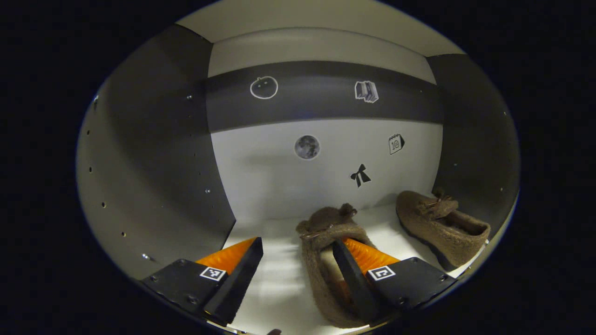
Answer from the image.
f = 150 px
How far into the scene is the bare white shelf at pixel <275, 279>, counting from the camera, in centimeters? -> The bare white shelf at pixel <275, 279> appears at a camera distance of 14.4 centimeters.
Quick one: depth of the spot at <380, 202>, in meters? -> The distance between the lens and the spot at <380, 202> is 0.278 meters.
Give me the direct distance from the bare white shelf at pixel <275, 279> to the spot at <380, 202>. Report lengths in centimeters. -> Measured in 3D, the distance from the bare white shelf at pixel <275, 279> to the spot at <380, 202> is 26.0 centimeters.
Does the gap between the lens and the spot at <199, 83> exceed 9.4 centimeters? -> yes
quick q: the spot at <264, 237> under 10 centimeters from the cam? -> no
